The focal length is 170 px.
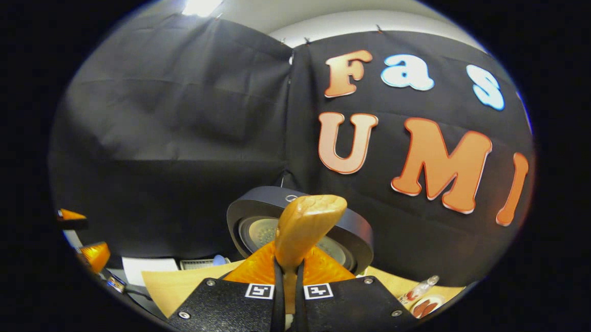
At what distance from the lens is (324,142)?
758mm

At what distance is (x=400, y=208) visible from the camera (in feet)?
1.642

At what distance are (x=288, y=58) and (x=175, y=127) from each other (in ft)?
3.003

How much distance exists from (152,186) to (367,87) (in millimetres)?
1159

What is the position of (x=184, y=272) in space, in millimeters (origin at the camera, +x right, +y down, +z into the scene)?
(-346, 390, 318)

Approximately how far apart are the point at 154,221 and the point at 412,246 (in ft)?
4.008

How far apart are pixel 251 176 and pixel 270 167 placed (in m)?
0.126

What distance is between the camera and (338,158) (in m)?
0.706

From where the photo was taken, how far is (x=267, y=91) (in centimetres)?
87.3

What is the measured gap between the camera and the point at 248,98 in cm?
83.7

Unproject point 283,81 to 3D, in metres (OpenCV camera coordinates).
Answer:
(-0.068, -0.625, 0.939)

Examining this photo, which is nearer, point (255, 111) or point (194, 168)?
point (194, 168)

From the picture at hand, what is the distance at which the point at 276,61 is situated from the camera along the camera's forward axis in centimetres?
88.4

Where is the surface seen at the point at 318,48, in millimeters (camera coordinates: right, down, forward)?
(154, -805, 739)

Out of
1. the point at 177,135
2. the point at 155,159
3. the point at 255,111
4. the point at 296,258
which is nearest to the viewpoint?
the point at 296,258

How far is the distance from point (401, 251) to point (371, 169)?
0.411m

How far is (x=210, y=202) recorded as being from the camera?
2.857ft

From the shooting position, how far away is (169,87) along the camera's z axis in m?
0.571

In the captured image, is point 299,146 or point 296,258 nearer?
point 296,258

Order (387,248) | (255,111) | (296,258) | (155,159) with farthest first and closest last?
(255,111)
(155,159)
(387,248)
(296,258)

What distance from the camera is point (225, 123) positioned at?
82.9cm

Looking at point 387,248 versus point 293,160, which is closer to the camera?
point 387,248

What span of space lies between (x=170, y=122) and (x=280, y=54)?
873 millimetres
